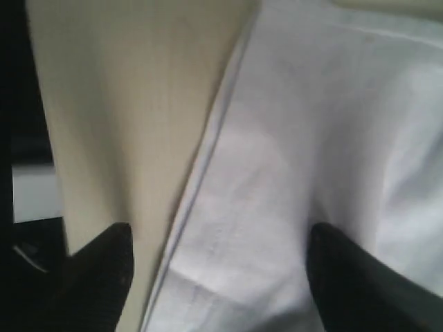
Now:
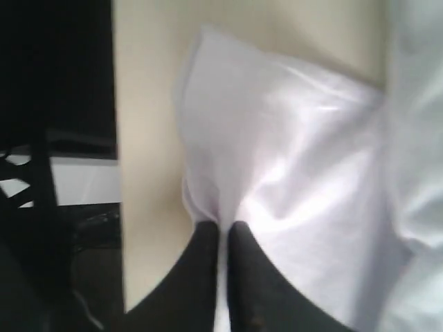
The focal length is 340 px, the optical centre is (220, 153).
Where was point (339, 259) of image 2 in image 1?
hidden
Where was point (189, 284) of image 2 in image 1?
on the gripper
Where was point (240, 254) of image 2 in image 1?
on the gripper
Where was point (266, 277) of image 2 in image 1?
on the gripper
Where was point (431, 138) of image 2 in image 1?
out of view
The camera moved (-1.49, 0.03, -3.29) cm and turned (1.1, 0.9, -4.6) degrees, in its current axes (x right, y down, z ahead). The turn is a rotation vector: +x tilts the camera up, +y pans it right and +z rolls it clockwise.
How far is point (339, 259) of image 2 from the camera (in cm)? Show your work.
Match in image 1: hidden, so can't triangulate
Depth: about 16.3 cm
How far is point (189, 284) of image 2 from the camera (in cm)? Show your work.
Match in image 1: it moves with the camera, so can't triangulate
Depth: about 7.8 cm
